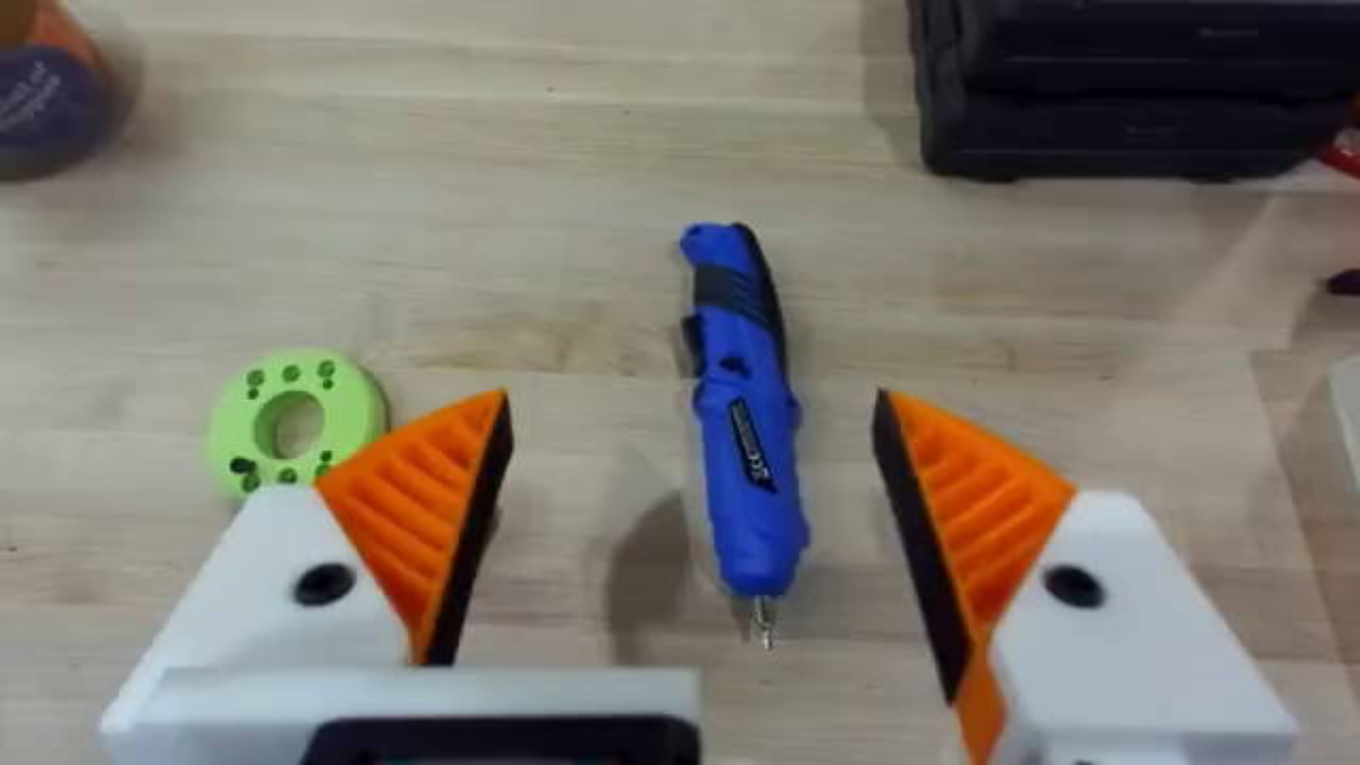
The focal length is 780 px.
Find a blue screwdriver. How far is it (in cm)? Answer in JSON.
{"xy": [740, 460], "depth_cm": 38.3}
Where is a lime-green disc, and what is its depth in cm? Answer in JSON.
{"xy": [296, 417], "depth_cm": 43.2}
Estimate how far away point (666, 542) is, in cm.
41.3
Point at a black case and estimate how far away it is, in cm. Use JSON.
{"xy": [1125, 86], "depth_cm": 41.2}
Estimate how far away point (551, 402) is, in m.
0.437
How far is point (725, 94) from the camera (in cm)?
50.1
